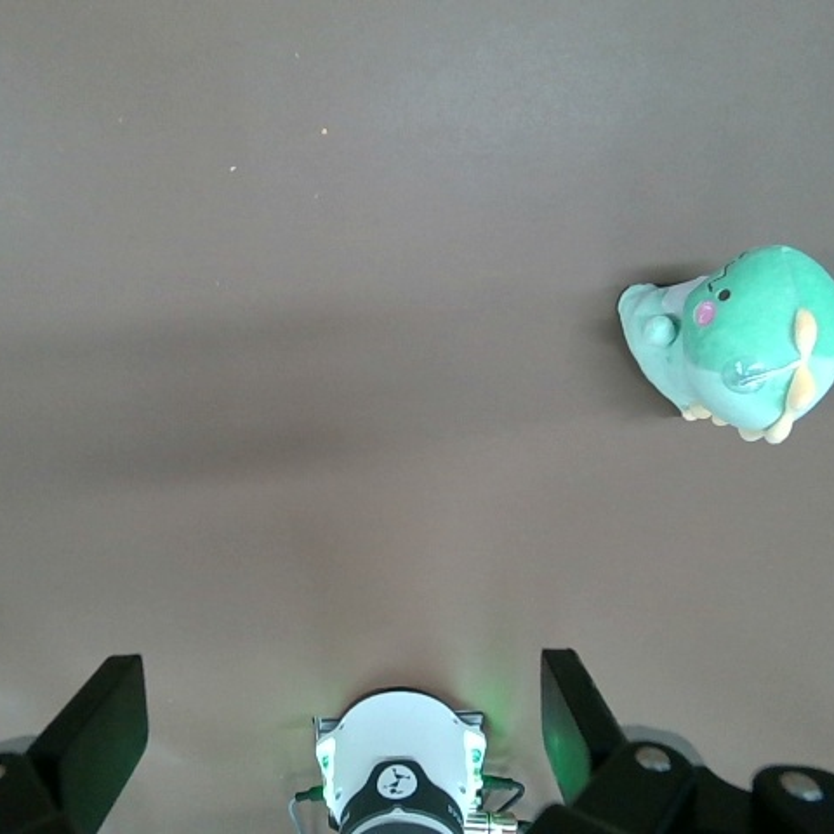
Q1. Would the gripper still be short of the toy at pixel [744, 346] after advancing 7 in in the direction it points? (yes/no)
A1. yes

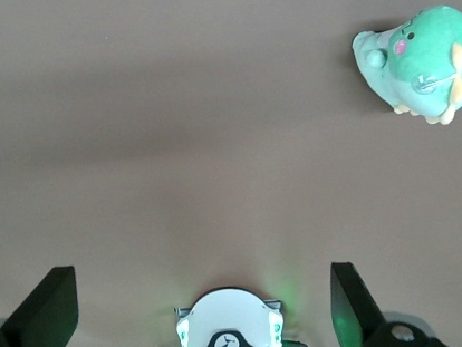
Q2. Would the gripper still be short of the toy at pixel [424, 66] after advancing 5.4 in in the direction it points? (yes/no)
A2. yes

